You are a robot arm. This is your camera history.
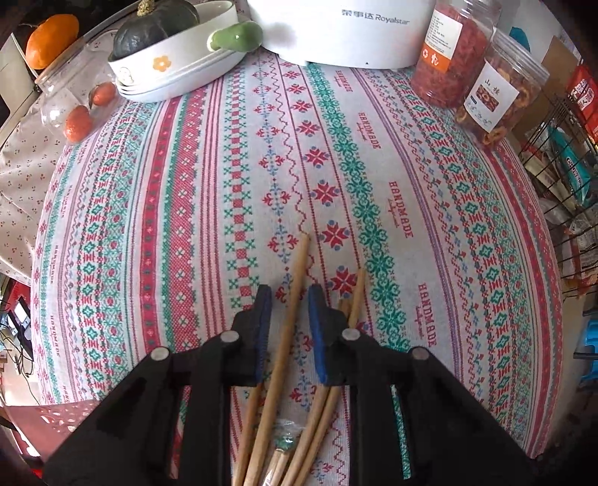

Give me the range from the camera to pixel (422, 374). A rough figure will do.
About 2 inches.

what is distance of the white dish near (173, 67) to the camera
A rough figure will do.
I'd say 6 inches.

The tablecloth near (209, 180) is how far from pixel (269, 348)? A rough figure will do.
The distance is about 5 inches.

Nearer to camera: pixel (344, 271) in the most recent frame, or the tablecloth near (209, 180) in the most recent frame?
Pixel (344, 271) in the most recent frame is nearer the lens.

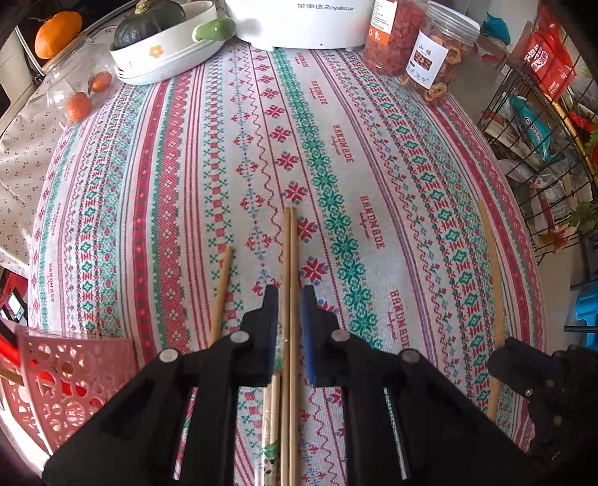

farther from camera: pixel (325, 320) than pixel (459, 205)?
no

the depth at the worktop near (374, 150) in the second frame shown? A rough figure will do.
About 7 inches.

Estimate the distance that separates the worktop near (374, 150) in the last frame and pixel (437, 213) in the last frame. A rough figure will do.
Estimated: 3 inches.

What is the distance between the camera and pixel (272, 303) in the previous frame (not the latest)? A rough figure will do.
Pixel (272, 303) in the previous frame (not the latest) sits about 5 inches away.

